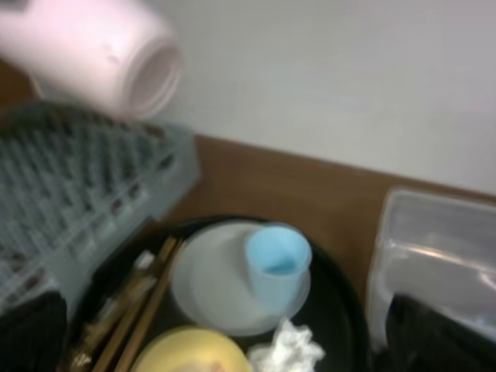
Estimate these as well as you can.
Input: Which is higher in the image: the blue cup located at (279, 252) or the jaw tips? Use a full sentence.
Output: The blue cup located at (279, 252) is higher in the image.
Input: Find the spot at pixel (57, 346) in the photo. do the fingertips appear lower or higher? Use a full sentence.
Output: In the photo, the fingertips appear higher than the spot at pixel (57, 346).
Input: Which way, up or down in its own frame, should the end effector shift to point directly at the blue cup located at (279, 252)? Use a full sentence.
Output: In the tool frame, the vertical direction toward the blue cup located at (279, 252) is down.
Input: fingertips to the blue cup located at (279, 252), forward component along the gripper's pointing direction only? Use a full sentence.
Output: The axial distance from the jaws to the blue cup located at (279, 252) is 28.9 centimeters.
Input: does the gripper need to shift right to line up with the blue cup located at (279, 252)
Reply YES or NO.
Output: YES.
